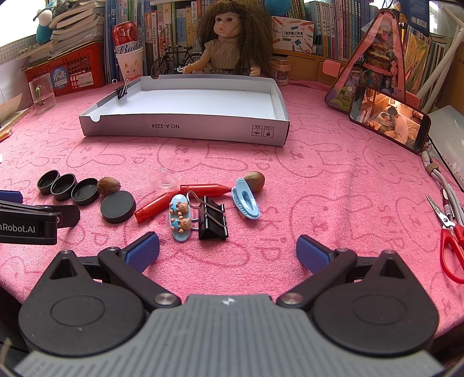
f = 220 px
> one word, left or right: which side of the phone is the blue hair clip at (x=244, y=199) on in the picture?
left
> Given the white box at (x=228, y=108), is the phone left or right of it in the image?
right
> In this wrist-camera image, is the blue hair clip farther from the camera than the phone or closer to it?
closer
> Does sliding the white box at (x=228, y=108) across to the blue hair clip bring it closer to the camera or take it farther from the camera?
closer
> Is the width of the blue hair clip under 0.04 m? Write 1 for yes and 0 for no.
1
